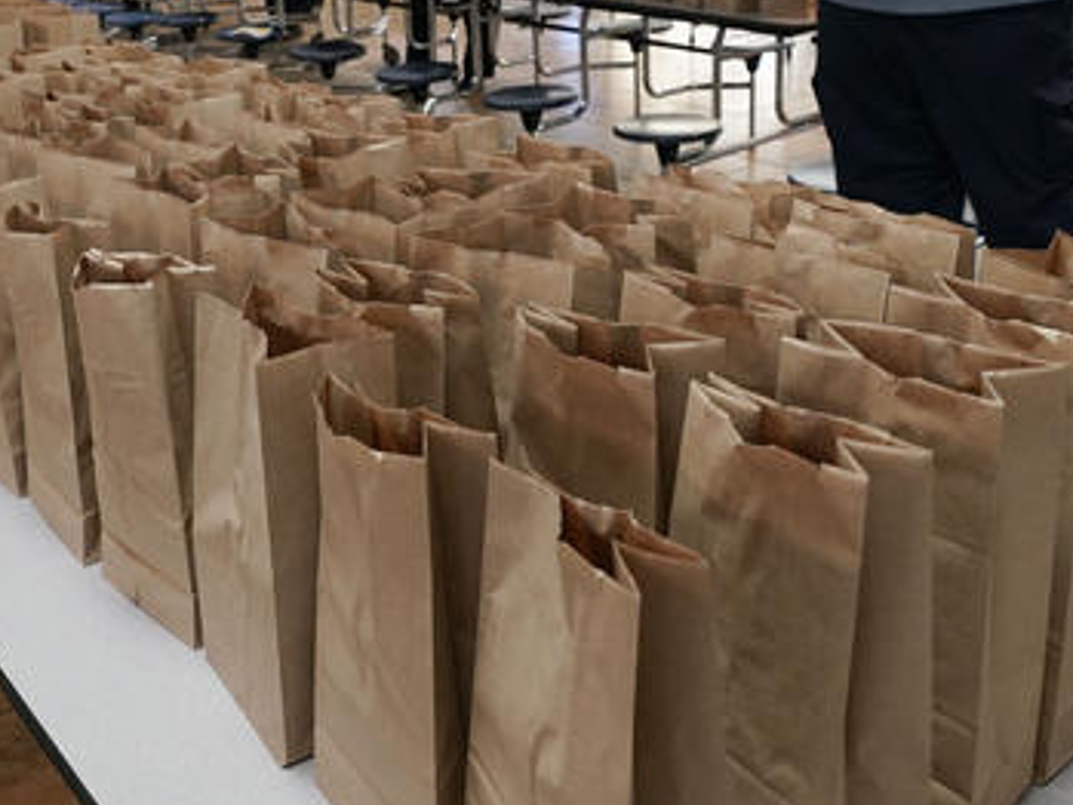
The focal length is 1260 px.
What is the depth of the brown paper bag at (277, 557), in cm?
88.0
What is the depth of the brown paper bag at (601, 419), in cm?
79.0
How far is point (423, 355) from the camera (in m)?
0.95
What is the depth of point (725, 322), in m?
0.86
